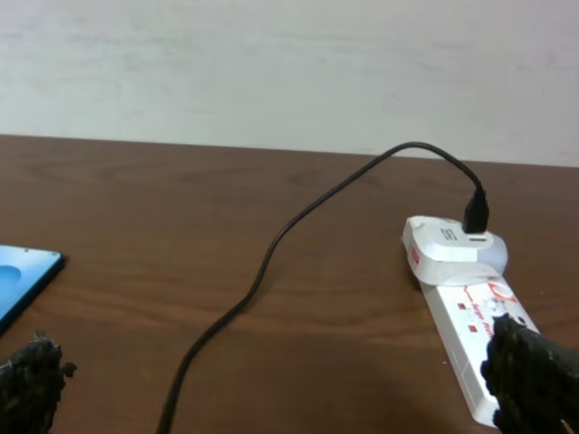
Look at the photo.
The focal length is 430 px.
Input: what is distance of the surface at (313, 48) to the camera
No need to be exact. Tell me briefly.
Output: The depth is 54 centimetres.
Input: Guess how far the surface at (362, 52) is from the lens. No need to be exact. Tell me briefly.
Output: Around 54 centimetres.
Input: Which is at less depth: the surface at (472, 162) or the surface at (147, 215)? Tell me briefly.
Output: The surface at (147, 215) is in front.
